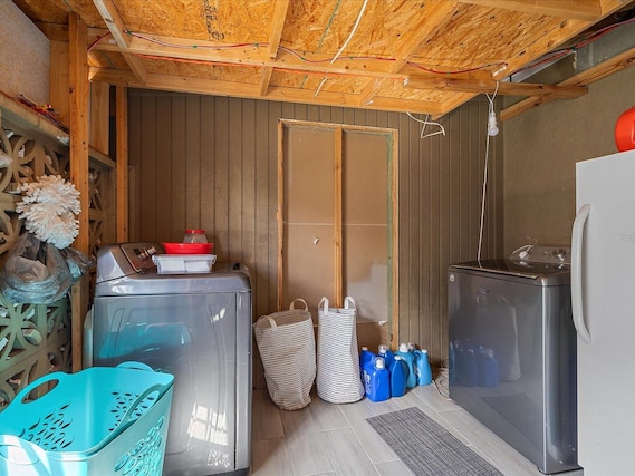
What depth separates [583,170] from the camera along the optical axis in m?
1.48

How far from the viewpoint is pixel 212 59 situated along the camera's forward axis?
165 cm

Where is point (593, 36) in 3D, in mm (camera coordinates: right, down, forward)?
(1753, -1288, 2060)

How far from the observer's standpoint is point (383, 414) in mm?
2079

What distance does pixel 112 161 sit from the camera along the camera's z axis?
1930 millimetres

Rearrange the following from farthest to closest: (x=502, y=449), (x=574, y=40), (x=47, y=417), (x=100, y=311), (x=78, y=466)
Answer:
(x=574, y=40)
(x=502, y=449)
(x=100, y=311)
(x=47, y=417)
(x=78, y=466)

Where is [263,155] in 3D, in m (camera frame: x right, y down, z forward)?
(-0.41, -0.63, 2.36)

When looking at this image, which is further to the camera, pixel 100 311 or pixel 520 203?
pixel 520 203

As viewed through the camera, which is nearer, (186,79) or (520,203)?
(186,79)

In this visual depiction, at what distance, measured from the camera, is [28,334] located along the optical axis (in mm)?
1192

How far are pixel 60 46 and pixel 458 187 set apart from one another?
9.45ft

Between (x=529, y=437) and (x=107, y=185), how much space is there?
280cm

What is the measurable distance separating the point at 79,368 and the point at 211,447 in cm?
76

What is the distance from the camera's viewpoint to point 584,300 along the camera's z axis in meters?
1.46

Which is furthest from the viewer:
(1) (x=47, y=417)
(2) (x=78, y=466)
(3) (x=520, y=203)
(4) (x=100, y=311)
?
(3) (x=520, y=203)

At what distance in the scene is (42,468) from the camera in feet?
2.83

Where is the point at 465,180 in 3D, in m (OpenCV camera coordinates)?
(1.31, -0.52, 2.83)

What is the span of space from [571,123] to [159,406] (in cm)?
309

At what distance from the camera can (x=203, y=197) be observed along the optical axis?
226 centimetres

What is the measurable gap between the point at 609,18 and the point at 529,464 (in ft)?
8.55

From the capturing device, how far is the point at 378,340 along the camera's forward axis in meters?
2.66

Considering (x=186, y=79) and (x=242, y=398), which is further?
(x=186, y=79)

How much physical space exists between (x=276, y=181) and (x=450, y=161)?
5.09 feet
